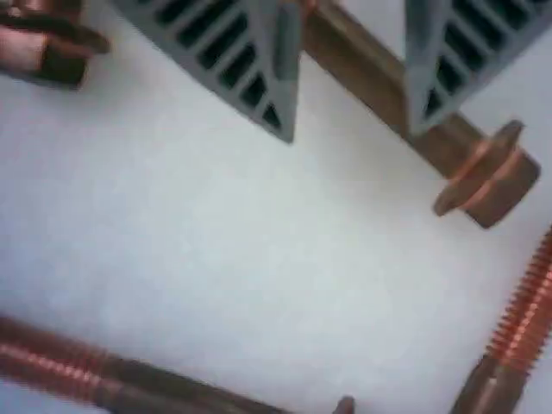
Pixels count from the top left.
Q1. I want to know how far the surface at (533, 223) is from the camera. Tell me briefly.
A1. About 17.0 cm from the camera.

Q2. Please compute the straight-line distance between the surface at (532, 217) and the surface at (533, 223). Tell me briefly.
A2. Around 0.3 cm.

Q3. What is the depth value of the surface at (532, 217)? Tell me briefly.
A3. Close to 17.0 cm.

